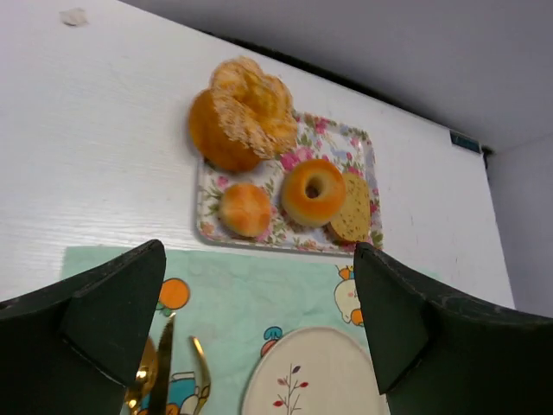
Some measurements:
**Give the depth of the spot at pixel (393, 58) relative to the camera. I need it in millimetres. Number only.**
555

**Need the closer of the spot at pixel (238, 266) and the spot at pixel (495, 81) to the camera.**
spot at pixel (238, 266)

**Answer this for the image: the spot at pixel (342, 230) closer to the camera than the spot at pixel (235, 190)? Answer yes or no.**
No

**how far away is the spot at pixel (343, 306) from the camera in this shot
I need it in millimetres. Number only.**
464

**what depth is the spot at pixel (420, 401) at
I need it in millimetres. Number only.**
84

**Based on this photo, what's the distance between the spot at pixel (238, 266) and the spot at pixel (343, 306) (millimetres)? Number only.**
163

